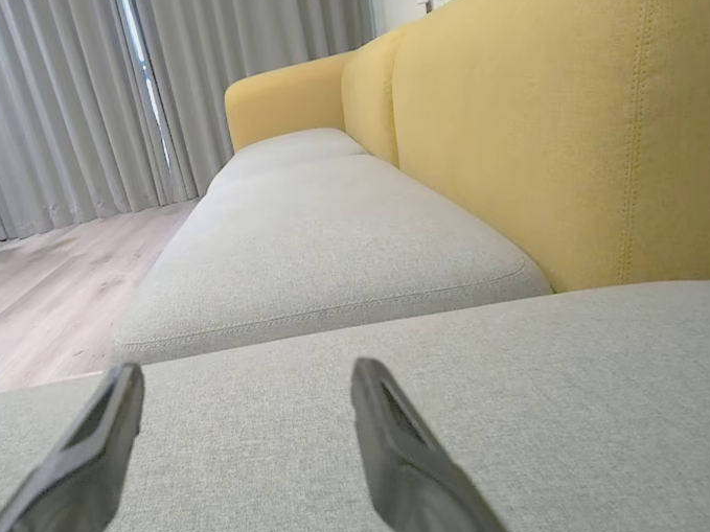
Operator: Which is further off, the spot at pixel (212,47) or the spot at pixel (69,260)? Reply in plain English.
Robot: It's the spot at pixel (212,47).
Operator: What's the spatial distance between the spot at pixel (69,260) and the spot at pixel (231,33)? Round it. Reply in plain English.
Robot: Just about 1.8m.
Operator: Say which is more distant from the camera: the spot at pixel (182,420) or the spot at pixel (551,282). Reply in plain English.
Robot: The spot at pixel (551,282) lies farther out.
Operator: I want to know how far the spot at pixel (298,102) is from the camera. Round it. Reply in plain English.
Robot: The camera is 2.7m from the spot at pixel (298,102).
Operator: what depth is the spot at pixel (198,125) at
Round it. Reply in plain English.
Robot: Estimated at 3.5m.
